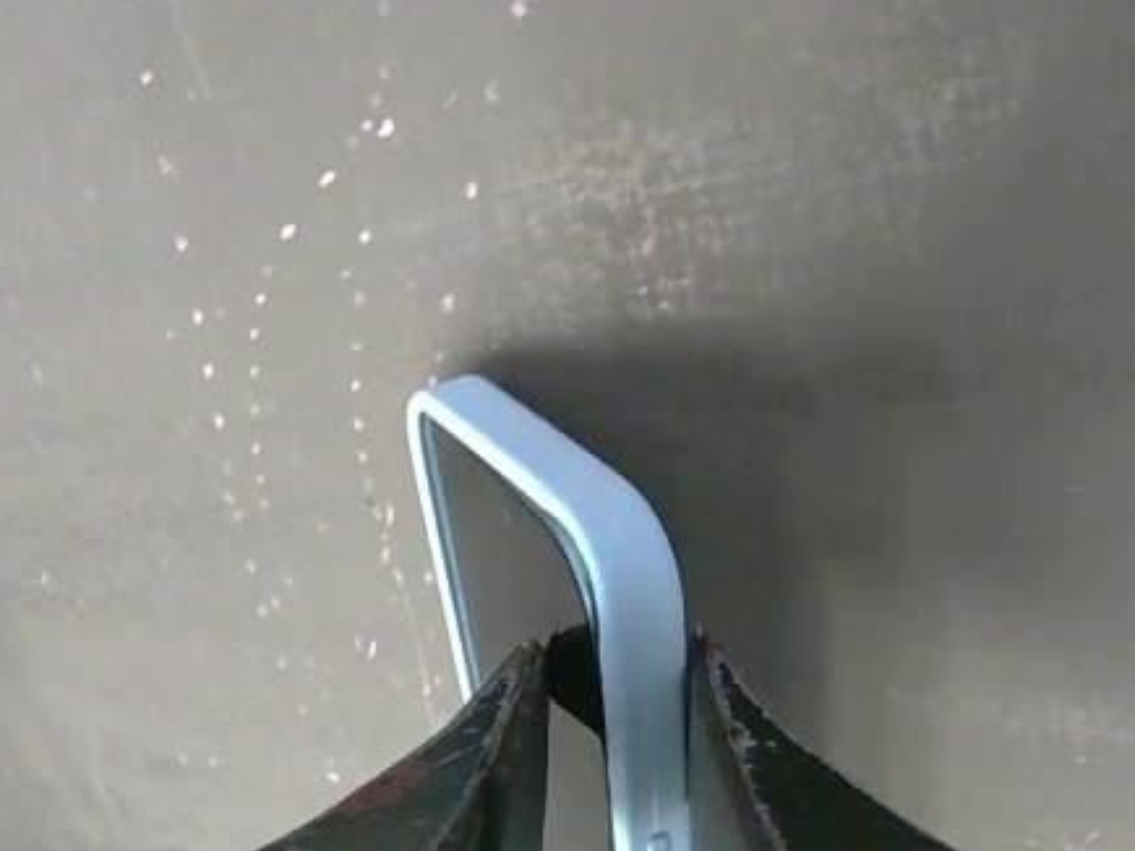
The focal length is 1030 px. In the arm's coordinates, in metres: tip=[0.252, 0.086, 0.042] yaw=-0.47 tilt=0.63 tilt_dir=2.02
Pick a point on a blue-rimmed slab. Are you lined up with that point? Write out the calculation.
Blue-rimmed slab: pixel (645, 596)
Where the gripper would land if it went straight down: (621, 664)
Error right in the image ≈ 0.007 m
Error up in the image ≈ 0.016 m
Image right, in the arm's axes = (cos(yaw), sin(yaw)) = (cos(-0.47), sin(-0.47)) = (0.892, -0.453)
Image up, in the arm's axes = (-sin(yaw), cos(yaw)) = (0.453, 0.892)
Move = error right × image right + error up × image up = 0.007 × (0.892, -0.453) + 0.016 × (0.453, 0.892) = (0.013, 0.011) m
Goal = tip + move = (0.252, 0.086) + (0.013, 0.011) = (0.265, 0.097) m
Length of the move = √(0.013² + 0.011²) = 0.017 m
Lined up (within 0.02 m)? 0.017 < 0.02, so yes
